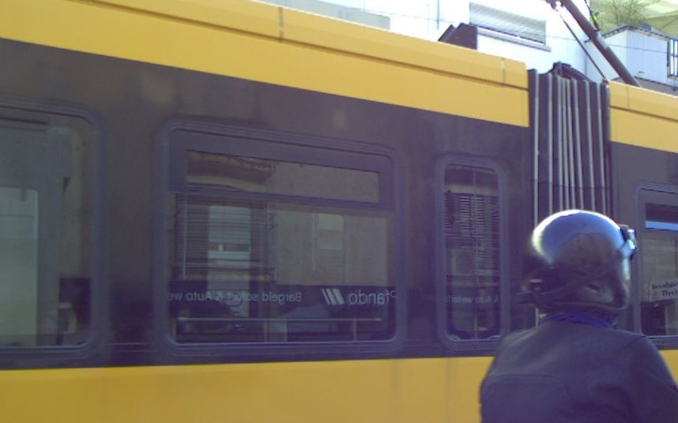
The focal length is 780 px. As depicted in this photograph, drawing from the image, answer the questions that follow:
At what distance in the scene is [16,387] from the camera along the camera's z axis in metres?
4.07

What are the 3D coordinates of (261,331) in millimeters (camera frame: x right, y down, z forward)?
(-472, 726, 4977)

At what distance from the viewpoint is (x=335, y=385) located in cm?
475

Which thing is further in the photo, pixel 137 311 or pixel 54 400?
pixel 137 311

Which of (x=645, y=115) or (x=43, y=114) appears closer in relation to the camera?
(x=43, y=114)

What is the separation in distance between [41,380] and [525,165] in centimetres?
338

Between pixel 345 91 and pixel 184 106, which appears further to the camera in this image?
pixel 345 91

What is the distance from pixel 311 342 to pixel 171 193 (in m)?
1.14

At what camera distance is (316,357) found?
4726 mm

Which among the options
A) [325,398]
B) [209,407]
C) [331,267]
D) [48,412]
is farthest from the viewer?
[331,267]

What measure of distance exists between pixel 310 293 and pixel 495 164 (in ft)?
8.00

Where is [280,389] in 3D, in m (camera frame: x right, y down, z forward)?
(-0.34, 1.01, 4.61)

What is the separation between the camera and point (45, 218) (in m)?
4.34

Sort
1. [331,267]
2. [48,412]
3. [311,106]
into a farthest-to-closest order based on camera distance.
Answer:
[331,267], [311,106], [48,412]

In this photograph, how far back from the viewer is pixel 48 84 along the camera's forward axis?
435 centimetres

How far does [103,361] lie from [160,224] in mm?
752

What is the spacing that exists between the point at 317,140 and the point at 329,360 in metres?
1.30

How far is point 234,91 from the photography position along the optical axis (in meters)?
4.61

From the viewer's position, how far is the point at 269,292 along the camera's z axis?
498 cm

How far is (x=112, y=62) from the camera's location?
14.5 feet

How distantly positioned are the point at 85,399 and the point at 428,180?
244 cm

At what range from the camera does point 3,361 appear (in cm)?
405

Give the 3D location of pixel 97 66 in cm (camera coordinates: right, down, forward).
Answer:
(-125, -72, 448)
